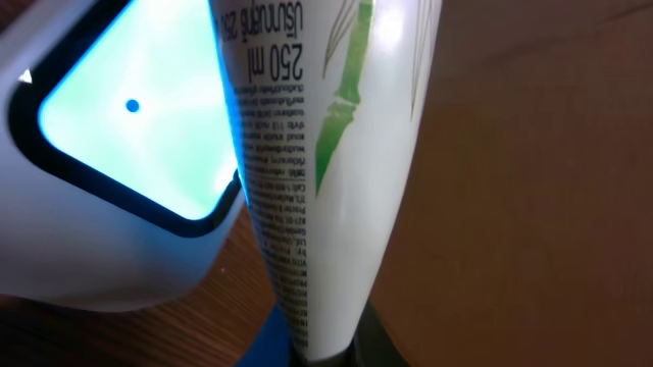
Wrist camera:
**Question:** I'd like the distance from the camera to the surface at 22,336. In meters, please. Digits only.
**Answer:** 0.120

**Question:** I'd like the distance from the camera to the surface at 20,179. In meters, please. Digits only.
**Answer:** 0.087

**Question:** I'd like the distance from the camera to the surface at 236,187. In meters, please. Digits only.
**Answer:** 0.133

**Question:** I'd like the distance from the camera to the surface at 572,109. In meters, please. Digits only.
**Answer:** 0.205

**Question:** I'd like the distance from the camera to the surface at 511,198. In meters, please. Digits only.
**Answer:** 0.260

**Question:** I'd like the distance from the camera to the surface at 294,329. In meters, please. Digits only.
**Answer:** 0.065

